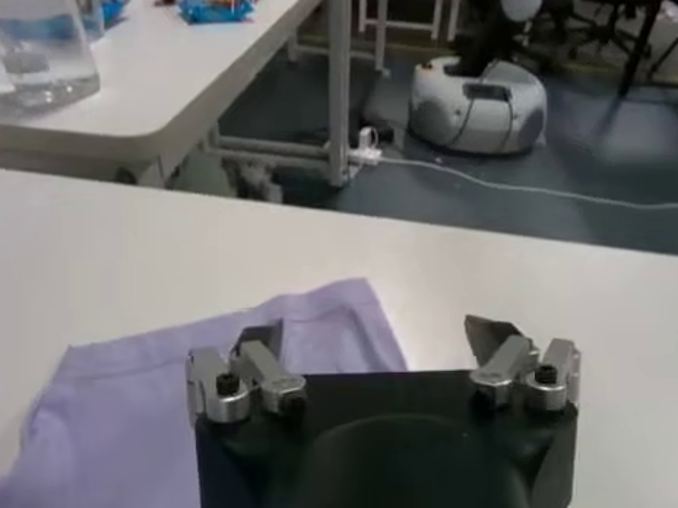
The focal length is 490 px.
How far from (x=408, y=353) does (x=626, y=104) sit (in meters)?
2.82

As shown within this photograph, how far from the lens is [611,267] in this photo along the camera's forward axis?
0.28 m

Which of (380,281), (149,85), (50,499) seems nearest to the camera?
(50,499)

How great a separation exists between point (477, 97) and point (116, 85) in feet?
5.20

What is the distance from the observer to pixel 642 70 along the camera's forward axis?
2.83 metres

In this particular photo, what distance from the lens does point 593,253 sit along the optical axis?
29.3 cm

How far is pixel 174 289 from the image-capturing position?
27.1 centimetres

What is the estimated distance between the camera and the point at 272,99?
92.88 inches

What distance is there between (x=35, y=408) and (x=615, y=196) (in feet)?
6.52

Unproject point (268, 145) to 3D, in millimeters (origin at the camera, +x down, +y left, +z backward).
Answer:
(-413, 264, -1881)

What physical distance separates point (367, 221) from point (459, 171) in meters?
1.67

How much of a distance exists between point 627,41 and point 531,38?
620 mm

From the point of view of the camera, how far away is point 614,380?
221 millimetres

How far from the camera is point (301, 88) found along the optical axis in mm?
2475

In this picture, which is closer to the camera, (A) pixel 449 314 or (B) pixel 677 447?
(B) pixel 677 447

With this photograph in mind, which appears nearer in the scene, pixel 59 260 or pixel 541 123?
pixel 59 260

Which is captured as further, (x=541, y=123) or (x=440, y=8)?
(x=440, y=8)

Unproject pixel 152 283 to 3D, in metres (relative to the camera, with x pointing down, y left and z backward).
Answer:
(0.016, 0.100, -0.275)

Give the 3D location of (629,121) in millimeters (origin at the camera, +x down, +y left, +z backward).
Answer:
(-663, -1452, -2283)

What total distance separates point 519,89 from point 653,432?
190.1cm

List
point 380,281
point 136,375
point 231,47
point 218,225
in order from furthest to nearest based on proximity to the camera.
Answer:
1. point 231,47
2. point 218,225
3. point 380,281
4. point 136,375

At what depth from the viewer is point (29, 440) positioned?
207mm

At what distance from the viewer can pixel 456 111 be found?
5.971 feet
